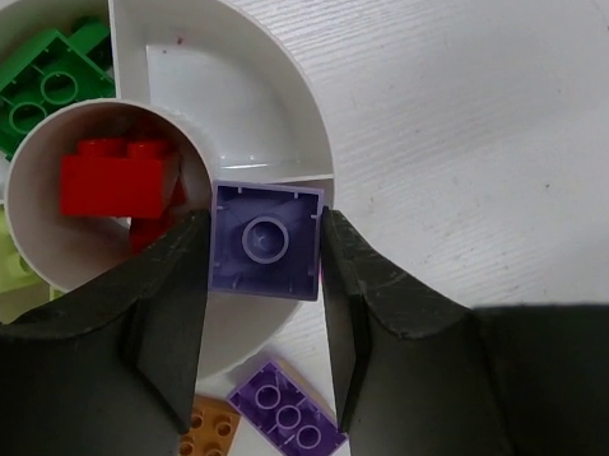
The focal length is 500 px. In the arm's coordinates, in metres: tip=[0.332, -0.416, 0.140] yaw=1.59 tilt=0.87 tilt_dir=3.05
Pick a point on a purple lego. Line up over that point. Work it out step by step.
Purple lego: at (265, 243)
Going straight down, the gripper lands at: (263, 220)
Error right in the image ≈ 0.001 m
Error up in the image ≈ -0.007 m
Image right, in the arm's axes = (cos(yaw), sin(yaw)) = (cos(1.59), sin(1.59)) = (-0.019, 1.000)
Image up, in the arm's axes = (-sin(yaw), cos(yaw)) = (-1.000, -0.019)
Move = error right × image right + error up × image up = 0.001 × (-0.019, 1.000) + (-0.007) × (-1.000, -0.019) = (0.007, 0.001) m
Target = tip + move = (0.332, -0.416) + (0.007, 0.001) = (0.339, -0.415) m
Length of the move = √(0.007² + 0.001²) = 0.007 m
Lined up before the move (within 0.02 m)? 0.007 < 0.02, so yes
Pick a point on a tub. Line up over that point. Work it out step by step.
Tub: at (228, 83)
Going straight down, the gripper lands at: (263, 220)
Error right in the image ≈ -0.007 m
Error up in the image ≈ 0.056 m
Image right, in the arm's axes = (cos(yaw), sin(yaw)) = (cos(1.59), sin(1.59)) = (-0.019, 1.000)
Image up, in the arm's axes = (-sin(yaw), cos(yaw)) = (-1.000, -0.019)
Move = error right × image right + error up × image up = -0.007 × (-0.019, 1.000) + 0.056 × (-1.000, -0.019) = (-0.056, -0.008) m
Target = tip + move = (0.332, -0.416) + (-0.056, -0.008) = (0.276, -0.424) m
Length of the move = √((-0.056)² + (-0.008)²) = 0.057 m
Lined up before the move (within 0.02 m)? 0.057 ≥ 0.02, so no
